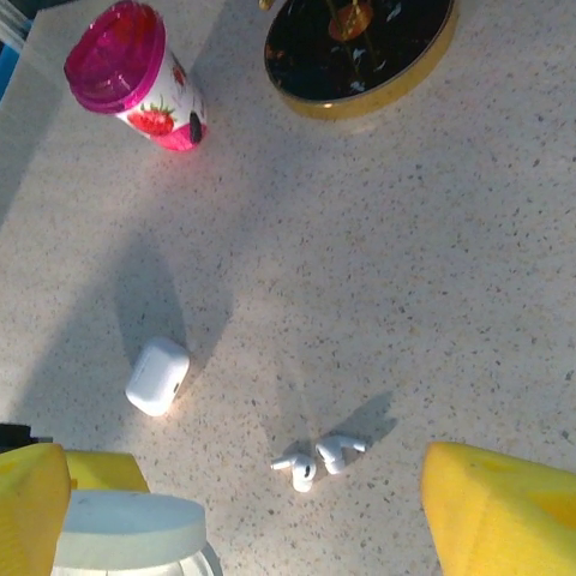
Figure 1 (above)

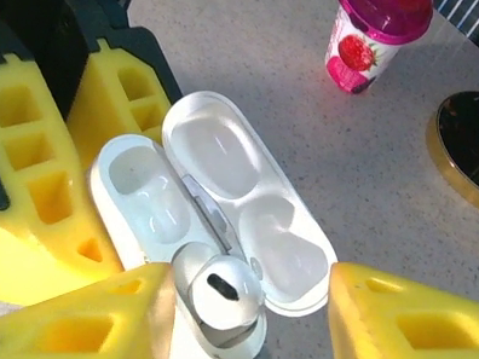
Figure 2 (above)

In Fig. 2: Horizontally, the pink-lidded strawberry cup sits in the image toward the right.
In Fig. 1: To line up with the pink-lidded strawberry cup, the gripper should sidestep left.
